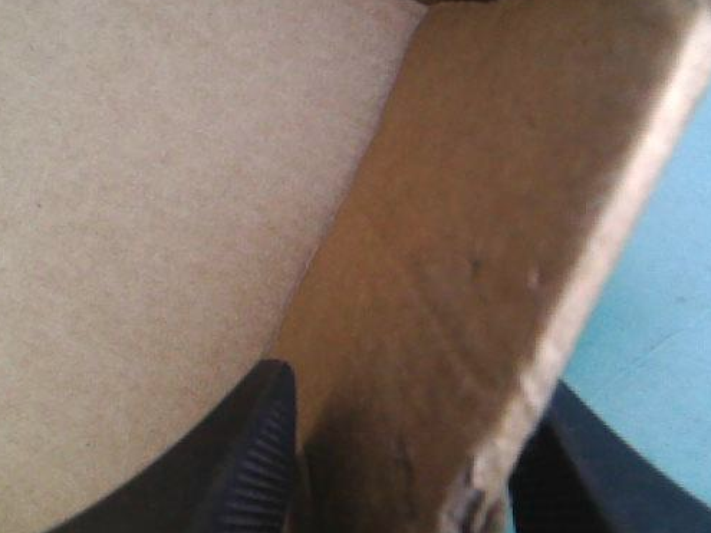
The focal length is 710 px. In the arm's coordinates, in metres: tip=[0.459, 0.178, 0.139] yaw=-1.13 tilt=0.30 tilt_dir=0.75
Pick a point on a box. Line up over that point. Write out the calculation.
Box: pixel (356, 148)
Going straight down, the gripper lands at: (402, 413)
Offset right in the image ≈ -0.015 m
Offset up in the image ≈ 0.047 m
Image right, in the arm's axes = (cos(yaw), sin(yaw)) = (cos(-1.13), sin(-1.13)) = (0.427, -0.904)
Image up, in the arm's axes = (-sin(yaw), cos(yaw)) = (0.904, 0.427)
Move = offset right × image right + offset up × image up = -0.015 × (0.427, -0.904) + 0.047 × (0.904, 0.427) = (0.036, 0.034) m
New position = tip + move = (0.459, 0.178) + (0.036, 0.034) = (0.495, 0.212) m
Distance to move = √(0.036² + 0.034²) = 0.050 m
Already lined up (within 0.02 m)? 0.050 ≥ 0.02, so no
